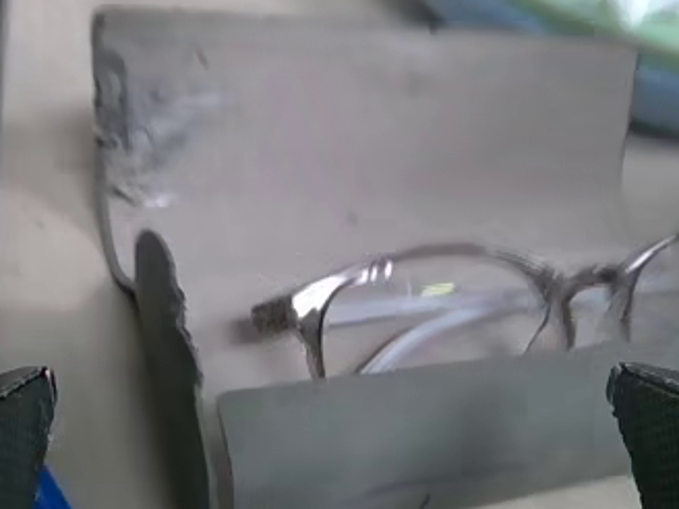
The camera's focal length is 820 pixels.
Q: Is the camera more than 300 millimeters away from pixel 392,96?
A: no
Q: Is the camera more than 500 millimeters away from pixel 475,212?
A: no
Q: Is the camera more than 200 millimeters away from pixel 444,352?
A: no
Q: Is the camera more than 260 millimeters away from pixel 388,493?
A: no
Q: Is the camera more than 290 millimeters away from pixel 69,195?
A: no
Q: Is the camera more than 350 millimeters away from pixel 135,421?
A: no
